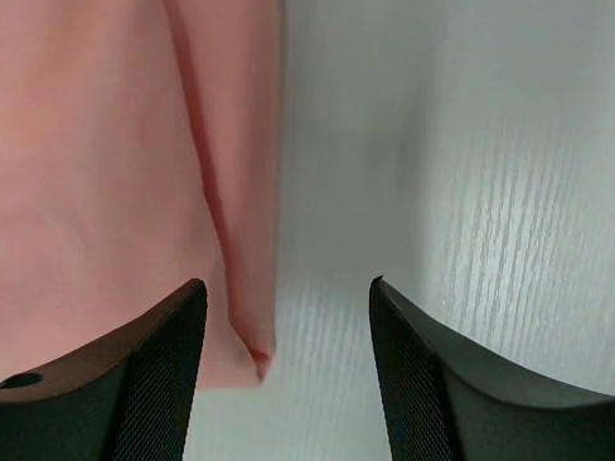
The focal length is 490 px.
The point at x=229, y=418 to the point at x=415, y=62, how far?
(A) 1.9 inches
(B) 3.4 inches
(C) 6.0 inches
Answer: (C) 6.0 inches
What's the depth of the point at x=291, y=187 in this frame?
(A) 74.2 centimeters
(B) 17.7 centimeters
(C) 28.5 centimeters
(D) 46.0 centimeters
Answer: (B) 17.7 centimeters
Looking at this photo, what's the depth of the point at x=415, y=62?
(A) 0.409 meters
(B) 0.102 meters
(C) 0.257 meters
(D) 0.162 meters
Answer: (D) 0.162 meters
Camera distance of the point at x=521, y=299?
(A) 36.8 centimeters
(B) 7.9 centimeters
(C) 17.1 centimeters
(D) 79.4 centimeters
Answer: (C) 17.1 centimeters
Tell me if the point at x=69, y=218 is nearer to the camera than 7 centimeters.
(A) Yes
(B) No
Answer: (B) No
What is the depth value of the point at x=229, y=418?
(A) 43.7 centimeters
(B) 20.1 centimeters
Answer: (B) 20.1 centimeters
